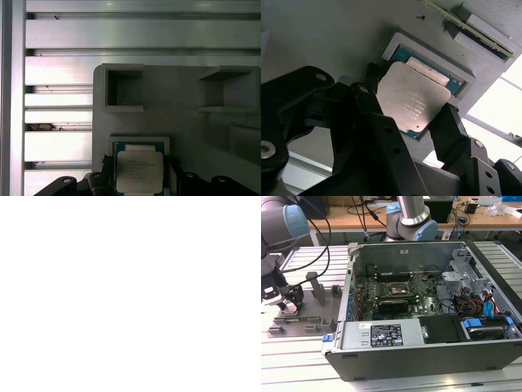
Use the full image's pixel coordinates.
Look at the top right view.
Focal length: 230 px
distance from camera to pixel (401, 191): 0.064 m
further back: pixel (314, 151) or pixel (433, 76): pixel (314, 151)
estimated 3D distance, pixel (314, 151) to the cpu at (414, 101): 0.101 m
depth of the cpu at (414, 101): 0.145 m
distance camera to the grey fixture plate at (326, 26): 0.140 m
